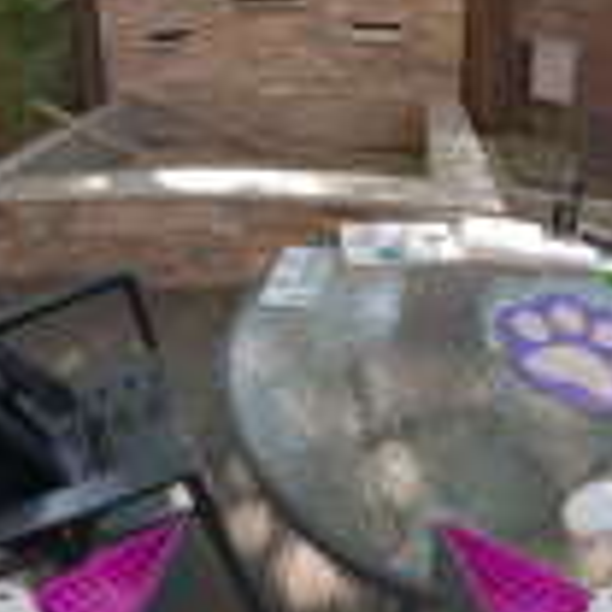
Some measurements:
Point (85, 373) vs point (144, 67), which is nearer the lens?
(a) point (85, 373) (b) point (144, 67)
a
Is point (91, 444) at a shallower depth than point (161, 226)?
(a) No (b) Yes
b
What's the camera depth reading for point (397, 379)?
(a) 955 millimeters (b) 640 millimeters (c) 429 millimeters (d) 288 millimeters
b
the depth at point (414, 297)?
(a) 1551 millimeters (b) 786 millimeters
b
